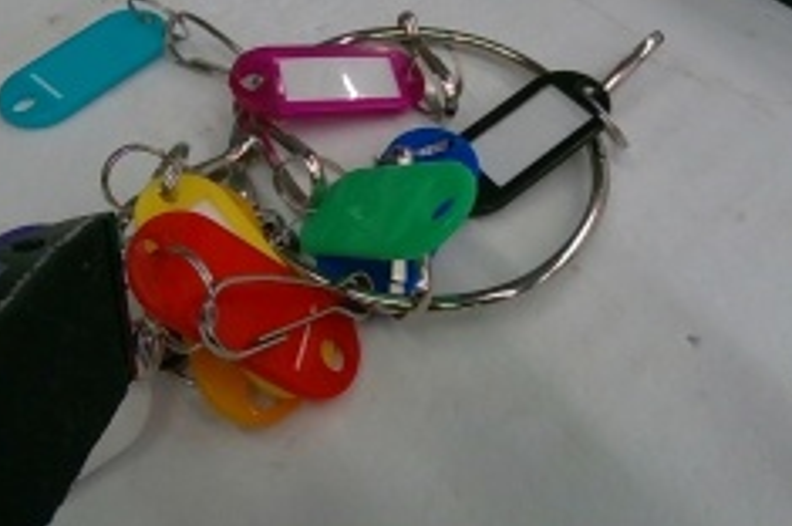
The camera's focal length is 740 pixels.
> What's the minimum gripper opening that fits around the red tag at (190, 254)? Tell me briefly.
Best guess: 1.7 centimeters.
> What would a ruler say the red tag at (190, 254) is, lengthwise? Tell me briefly.
close to 4.7 centimeters
> Report the depth value at the red tag at (190, 254). Tell me briefly.
12.0 centimeters from the camera.
